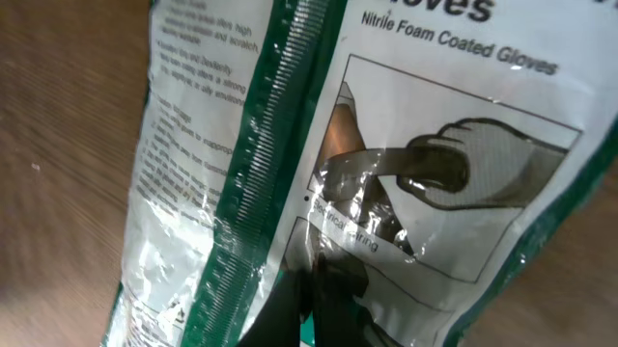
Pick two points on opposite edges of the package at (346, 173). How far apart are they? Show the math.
Actual size ≈ 13.9 cm
Edge pixels: (133, 173), (601, 173)
Apparent size = 601 - 133 = 468 px
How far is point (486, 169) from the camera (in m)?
0.066
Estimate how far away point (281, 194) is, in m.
0.092
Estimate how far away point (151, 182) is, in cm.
11.5
